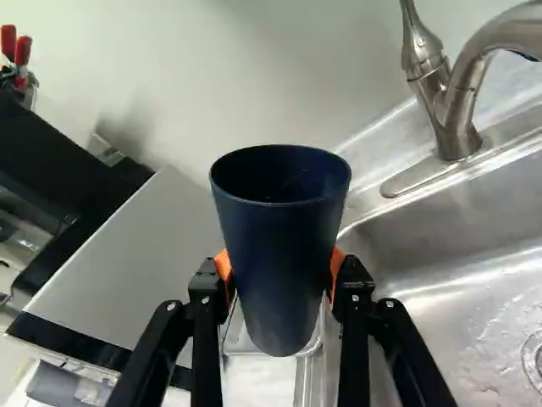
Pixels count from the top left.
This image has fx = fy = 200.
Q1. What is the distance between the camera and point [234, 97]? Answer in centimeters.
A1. 42.3 cm.

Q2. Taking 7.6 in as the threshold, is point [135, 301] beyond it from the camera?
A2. Yes.

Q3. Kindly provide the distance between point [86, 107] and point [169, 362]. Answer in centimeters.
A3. 65.5 cm.

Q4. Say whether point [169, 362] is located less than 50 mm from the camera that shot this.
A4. No.

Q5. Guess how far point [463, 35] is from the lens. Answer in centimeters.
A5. 30.2 cm.

